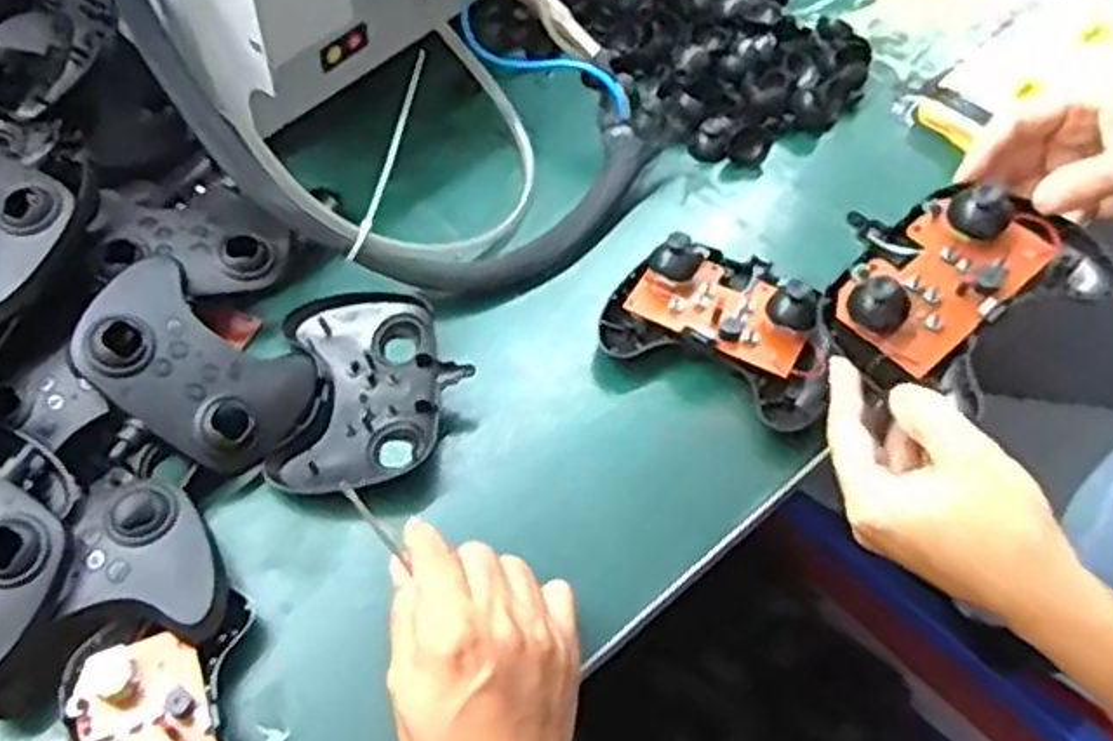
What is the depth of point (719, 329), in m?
0.504
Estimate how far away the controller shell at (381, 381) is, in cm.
52.2
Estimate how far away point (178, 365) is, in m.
0.491
